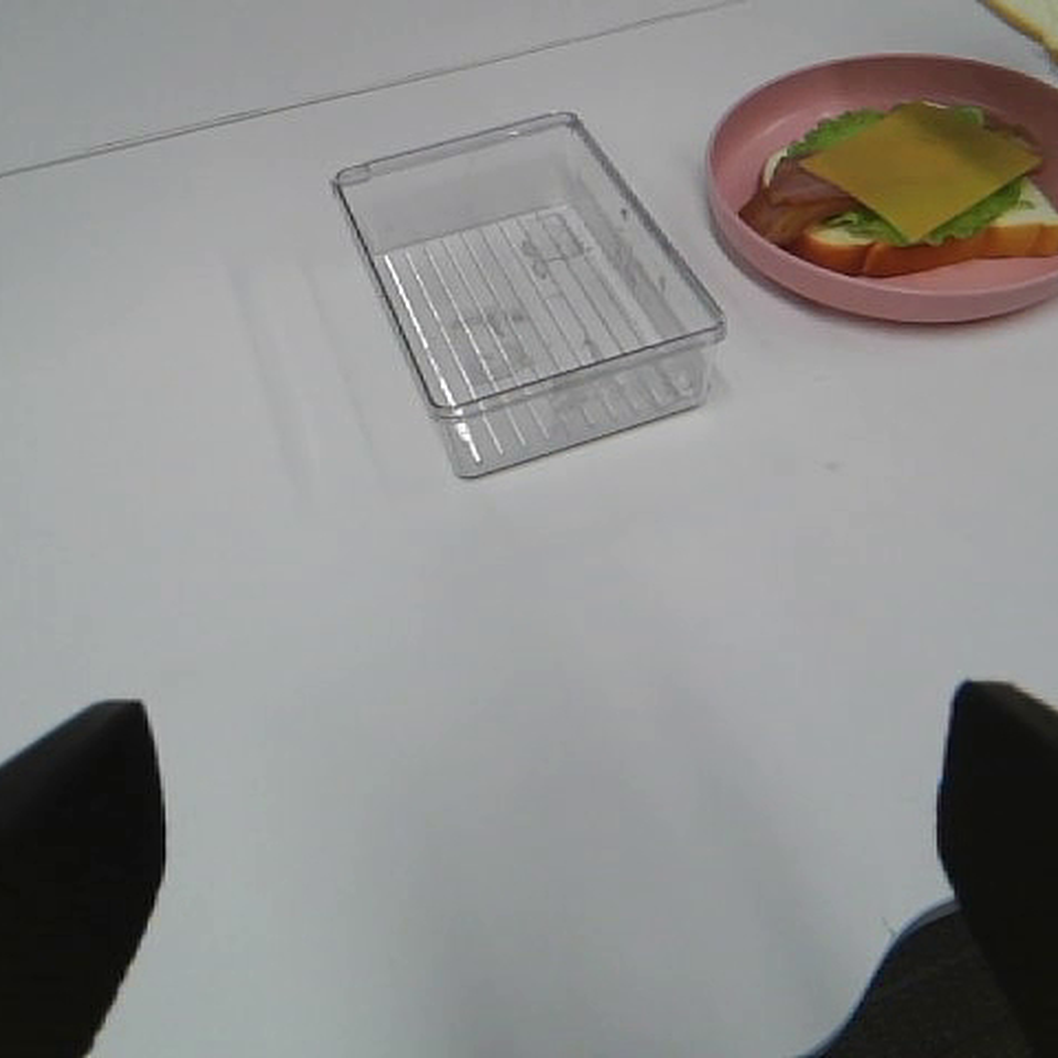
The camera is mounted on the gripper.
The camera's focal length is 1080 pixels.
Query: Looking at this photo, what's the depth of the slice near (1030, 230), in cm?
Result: Estimated at 53.1 centimeters.
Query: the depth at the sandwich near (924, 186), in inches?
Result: It's roughly 21.1 inches from the lens.
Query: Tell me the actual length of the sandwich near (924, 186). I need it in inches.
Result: Best guess, 5.7 inches.
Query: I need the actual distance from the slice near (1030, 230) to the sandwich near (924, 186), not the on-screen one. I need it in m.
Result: It comes to 0.054 meters.
